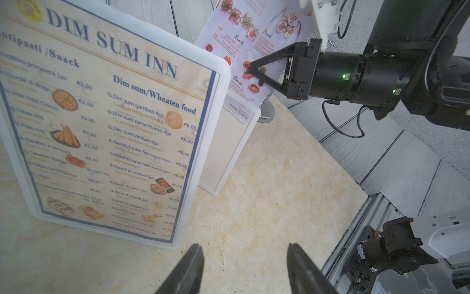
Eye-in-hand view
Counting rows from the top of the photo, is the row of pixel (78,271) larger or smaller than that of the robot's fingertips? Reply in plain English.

The row number is larger for pixel (78,271).

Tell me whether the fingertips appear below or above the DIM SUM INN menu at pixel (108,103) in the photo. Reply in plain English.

In the photo, the fingertips are below the DIM SUM INN menu at pixel (108,103).

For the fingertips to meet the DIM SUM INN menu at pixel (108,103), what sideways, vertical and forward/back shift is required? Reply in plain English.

13.6 cm to the left, 5.7 cm up and 11.1 cm forward in the gripper frame.

